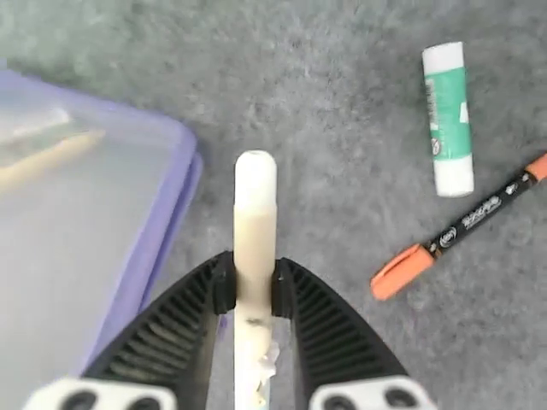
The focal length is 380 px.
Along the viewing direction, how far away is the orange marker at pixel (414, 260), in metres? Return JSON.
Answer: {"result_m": 0.237}
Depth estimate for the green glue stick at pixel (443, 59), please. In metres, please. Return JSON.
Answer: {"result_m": 0.200}
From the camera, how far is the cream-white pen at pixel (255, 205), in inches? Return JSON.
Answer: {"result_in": 4.5}
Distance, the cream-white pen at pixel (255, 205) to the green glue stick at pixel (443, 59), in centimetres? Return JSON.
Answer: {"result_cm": 14.7}
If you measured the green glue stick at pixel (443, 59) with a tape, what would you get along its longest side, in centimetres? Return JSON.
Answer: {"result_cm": 8.1}
